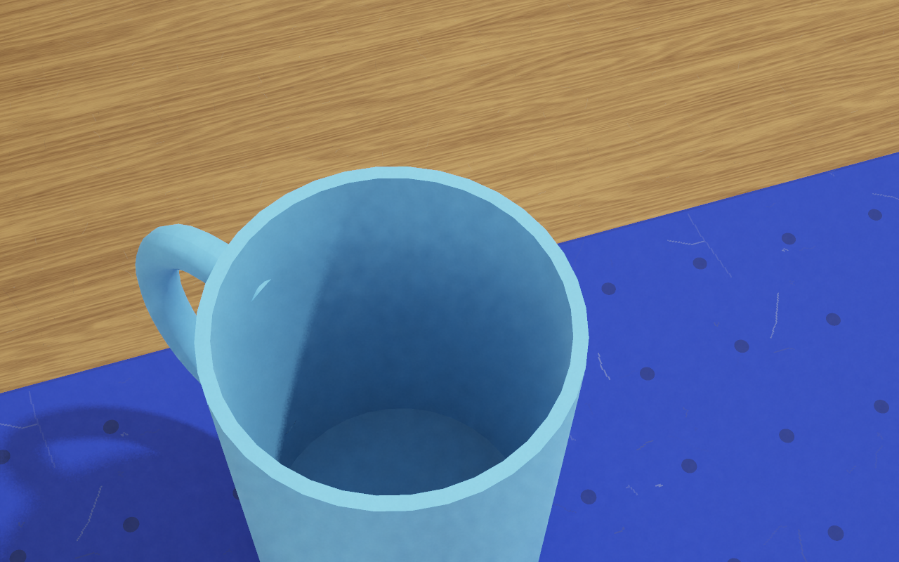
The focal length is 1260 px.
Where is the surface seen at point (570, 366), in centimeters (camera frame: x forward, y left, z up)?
(23.9, -2.3, -1.6)

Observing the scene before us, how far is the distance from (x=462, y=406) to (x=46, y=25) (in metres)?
1.41

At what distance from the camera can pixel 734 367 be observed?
36.8cm

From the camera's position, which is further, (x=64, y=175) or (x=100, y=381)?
(x=64, y=175)

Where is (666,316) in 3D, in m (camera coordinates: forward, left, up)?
(0.377, -0.065, -0.011)

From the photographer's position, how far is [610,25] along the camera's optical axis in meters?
1.63

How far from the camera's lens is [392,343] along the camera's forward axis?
32.2 centimetres

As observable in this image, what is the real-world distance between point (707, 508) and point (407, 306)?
4.19 inches

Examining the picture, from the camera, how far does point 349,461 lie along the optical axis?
34.6cm

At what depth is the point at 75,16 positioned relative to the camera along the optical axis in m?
1.62

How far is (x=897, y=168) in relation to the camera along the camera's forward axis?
1.336 ft

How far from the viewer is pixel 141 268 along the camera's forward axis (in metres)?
0.29

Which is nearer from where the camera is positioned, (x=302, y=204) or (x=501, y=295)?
(x=302, y=204)

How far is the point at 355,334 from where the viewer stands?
31.4cm

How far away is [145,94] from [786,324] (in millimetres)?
1292

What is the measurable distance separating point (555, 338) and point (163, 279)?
0.305 ft

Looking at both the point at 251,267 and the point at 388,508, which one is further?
the point at 251,267
